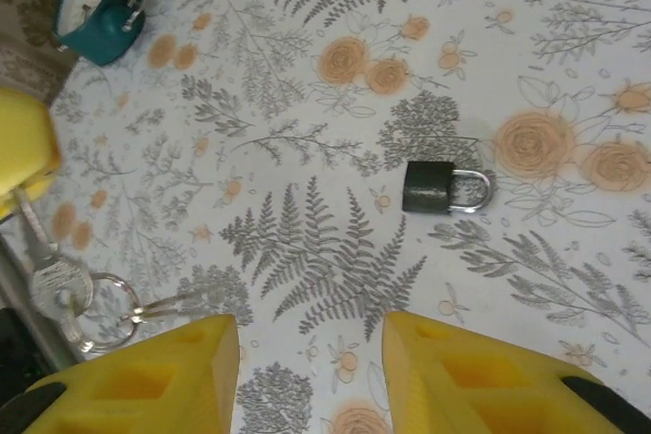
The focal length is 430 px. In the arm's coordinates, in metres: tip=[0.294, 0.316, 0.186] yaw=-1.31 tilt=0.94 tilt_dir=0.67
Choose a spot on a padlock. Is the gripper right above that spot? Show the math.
Padlock: pixel (447, 187)
Spot straight below the gripper: (457, 339)
Error right in the image ~ 0.009 m (as if seen from straight overhead; perspective puts the point's pixel left of the landing spot)
Error up in the image ~ 0.081 m
Image right, in the arm's axes = (cos(yaw), sin(yaw)) = (cos(-1.31), sin(-1.31)) = (0.258, -0.966)
Image up, in the arm's axes = (-sin(yaw), cos(yaw)) = (0.966, 0.258)
Move = error right * image right + error up * image up = 0.009 * (0.258, -0.966) + 0.081 * (0.966, 0.258) = (0.081, 0.012) m
Target = tip + move = (0.294, 0.316) + (0.081, 0.012) = (0.375, 0.328) m
Length of the move = sqrt(0.081**2 + 0.012**2) = 0.082 m
Lined up (within 0.02 m)? 0.082 >= 0.02, so no
